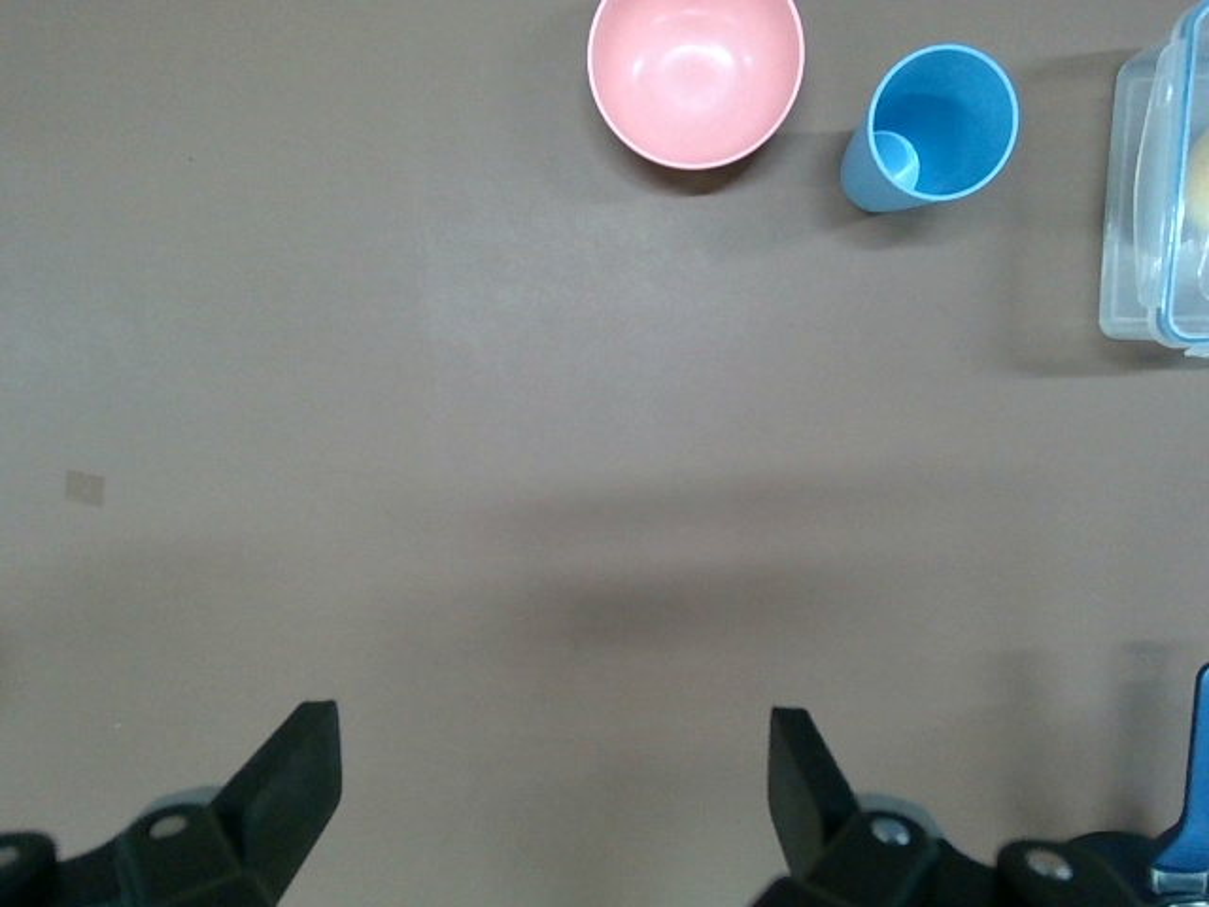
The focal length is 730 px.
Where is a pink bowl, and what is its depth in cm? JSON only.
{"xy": [694, 80], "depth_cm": 49.0}
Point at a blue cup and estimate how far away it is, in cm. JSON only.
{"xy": [934, 140], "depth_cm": 47.1}
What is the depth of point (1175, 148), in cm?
42.5
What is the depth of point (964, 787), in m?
0.56
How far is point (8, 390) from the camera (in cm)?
54.8
